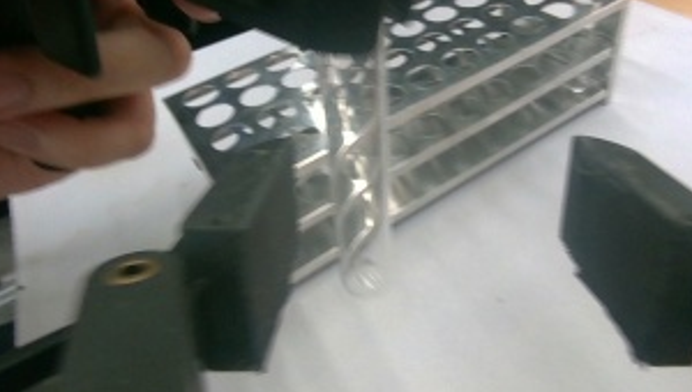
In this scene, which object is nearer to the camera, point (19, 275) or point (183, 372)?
point (183, 372)

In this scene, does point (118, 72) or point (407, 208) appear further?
point (407, 208)

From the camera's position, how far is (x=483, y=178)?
0.288 metres

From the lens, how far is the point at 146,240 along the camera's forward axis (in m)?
0.309

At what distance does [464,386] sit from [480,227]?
0.286ft

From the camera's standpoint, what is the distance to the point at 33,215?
35.0 centimetres

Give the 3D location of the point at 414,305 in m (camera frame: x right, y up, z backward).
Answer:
(0.033, -0.052, -0.240)

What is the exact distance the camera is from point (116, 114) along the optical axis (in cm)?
17.0

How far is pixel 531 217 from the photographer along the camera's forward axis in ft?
0.856

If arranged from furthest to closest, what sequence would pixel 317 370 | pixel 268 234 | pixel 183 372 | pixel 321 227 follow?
1. pixel 321 227
2. pixel 317 370
3. pixel 268 234
4. pixel 183 372

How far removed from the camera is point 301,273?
256mm

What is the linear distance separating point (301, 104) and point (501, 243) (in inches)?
4.85

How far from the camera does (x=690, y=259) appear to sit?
0.069m

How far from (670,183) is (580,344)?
6.05 inches

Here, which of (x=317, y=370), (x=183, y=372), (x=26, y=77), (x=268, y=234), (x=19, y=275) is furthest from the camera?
(x=19, y=275)

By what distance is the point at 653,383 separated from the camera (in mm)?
190

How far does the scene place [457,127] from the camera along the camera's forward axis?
0.846 feet

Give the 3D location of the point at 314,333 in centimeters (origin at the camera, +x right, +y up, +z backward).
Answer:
(-1.4, -6.5, -24.1)

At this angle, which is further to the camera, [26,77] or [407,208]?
[407,208]

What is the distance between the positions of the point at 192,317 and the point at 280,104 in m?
0.189

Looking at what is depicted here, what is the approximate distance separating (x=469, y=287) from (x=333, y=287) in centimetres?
6.8

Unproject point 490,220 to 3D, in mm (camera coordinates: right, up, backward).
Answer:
(78, -13, -265)

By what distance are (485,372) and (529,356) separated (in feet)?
0.066
